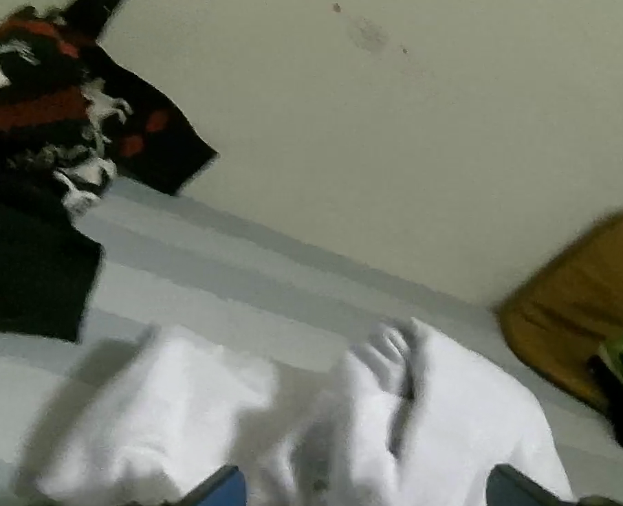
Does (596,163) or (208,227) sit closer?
(208,227)

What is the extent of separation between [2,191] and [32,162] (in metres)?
0.101

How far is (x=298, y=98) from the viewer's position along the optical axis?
0.481 m

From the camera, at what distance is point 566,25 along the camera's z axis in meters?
0.460

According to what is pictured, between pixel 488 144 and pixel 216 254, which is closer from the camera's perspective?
pixel 216 254

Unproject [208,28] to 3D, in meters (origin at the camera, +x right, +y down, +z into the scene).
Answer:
(-0.099, -0.211, 0.439)

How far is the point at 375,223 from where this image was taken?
1.796 feet

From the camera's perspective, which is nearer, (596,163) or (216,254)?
(216,254)

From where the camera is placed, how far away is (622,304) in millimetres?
590

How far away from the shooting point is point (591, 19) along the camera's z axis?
0.456 metres

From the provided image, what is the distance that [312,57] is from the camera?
463mm

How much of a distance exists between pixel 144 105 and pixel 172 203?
0.329ft

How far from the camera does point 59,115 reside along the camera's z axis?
1.012 ft

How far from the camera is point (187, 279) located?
360mm

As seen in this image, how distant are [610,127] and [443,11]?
244 millimetres

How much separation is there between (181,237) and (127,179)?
11.6cm

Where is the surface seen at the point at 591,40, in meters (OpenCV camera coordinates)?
(0.293, -0.249, 0.468)
